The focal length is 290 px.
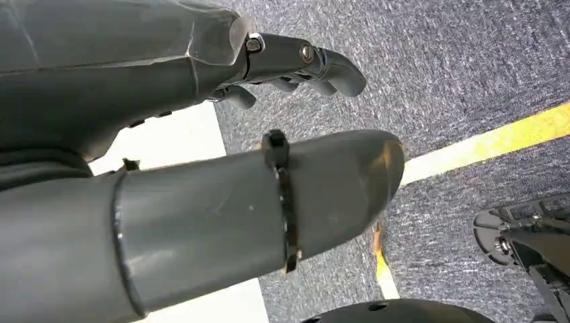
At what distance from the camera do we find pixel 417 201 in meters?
0.573

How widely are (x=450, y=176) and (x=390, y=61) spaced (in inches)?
10.02

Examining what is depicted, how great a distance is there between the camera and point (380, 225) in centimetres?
64.2

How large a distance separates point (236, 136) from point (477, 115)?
29.12 inches

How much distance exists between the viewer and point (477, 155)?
1.593 feet

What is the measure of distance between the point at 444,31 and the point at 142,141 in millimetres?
834

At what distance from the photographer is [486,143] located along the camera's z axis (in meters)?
0.472

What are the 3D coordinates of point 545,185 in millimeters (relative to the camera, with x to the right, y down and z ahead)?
(379, 33, 422)

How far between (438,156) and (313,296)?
1.751ft

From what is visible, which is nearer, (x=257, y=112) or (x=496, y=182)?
(x=496, y=182)

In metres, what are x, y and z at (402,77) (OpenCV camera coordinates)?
(0.223, -0.168, 0.567)

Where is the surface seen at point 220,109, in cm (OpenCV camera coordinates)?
(-26.0, -19.9, 107.1)

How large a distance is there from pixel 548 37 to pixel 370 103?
296 millimetres

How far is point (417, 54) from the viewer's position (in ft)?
1.774

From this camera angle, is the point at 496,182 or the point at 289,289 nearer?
the point at 496,182

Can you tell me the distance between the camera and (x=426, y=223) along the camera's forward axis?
56.5 cm

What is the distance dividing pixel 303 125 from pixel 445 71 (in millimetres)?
370

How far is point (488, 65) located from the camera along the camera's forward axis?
459 mm

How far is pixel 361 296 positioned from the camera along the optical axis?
0.704m

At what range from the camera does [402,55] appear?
563 mm

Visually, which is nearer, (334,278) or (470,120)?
(470,120)
